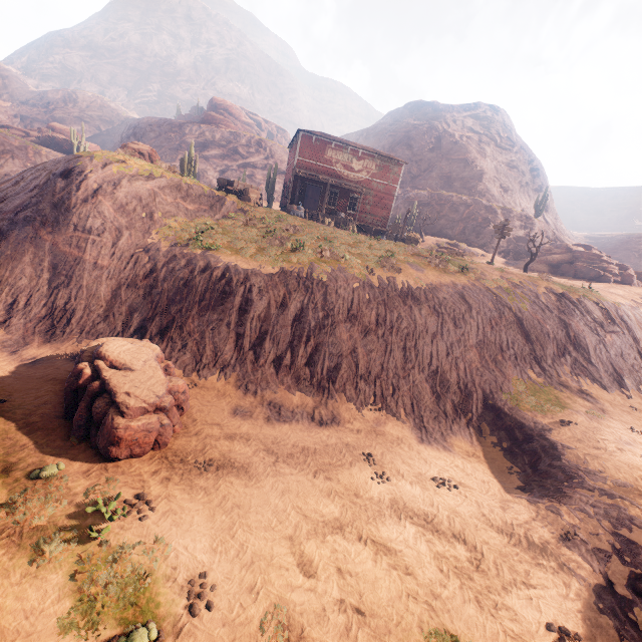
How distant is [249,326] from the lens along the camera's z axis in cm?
1427

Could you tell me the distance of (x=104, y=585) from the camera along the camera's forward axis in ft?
19.0

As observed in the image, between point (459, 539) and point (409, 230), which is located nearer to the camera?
point (459, 539)

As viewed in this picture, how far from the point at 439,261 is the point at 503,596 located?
16.6 metres

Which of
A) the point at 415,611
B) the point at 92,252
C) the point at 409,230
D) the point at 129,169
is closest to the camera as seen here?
the point at 415,611

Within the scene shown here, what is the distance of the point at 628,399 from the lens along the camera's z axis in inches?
620

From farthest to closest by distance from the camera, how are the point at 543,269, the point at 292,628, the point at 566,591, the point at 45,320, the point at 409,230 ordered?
1. the point at 409,230
2. the point at 543,269
3. the point at 45,320
4. the point at 566,591
5. the point at 292,628

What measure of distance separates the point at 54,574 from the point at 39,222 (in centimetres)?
1617

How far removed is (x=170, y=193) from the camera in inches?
778

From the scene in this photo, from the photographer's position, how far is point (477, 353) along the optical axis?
15797 mm

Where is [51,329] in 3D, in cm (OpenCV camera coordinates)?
(-1143, 36, 1362)

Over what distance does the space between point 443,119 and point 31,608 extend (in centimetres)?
7757

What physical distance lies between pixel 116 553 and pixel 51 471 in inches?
113

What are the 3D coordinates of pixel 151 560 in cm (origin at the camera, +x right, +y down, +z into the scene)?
(-338, 478, 642)

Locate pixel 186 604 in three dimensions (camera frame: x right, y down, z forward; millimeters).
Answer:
(-2456, 5159, 5844)

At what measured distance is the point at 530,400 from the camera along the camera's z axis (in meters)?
14.4

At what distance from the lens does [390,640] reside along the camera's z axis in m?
6.00

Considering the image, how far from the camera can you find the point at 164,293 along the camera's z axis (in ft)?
48.1

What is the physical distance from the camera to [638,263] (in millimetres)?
54312

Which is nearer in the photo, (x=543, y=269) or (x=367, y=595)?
(x=367, y=595)

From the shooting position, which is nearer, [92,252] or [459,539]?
[459,539]

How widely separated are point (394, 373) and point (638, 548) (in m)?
8.66

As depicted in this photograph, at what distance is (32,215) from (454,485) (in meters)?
22.0
